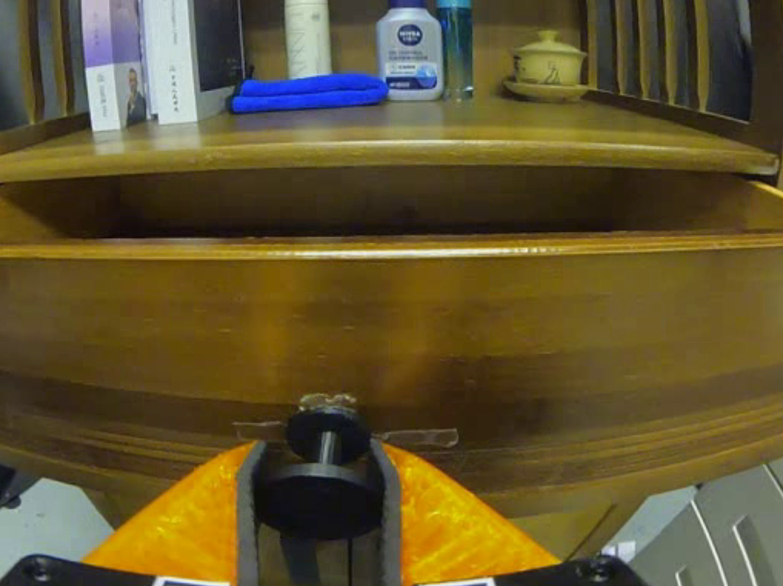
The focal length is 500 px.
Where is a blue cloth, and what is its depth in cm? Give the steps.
Location: (340, 89)
Edge pixels: (230, 98), (385, 86)
Size in pixels = sqrt((385 - 230)^2 + (98 - 86)^2) = 155 px
True size ≈ 13.4 cm
Depth = focal length * true size / size in pixels = 500 * 13.4 / 155 = 43.2 cm
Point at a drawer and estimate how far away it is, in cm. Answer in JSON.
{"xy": [600, 332], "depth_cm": 13.8}
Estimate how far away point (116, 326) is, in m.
0.15
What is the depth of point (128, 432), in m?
0.17
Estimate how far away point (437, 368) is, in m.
0.15
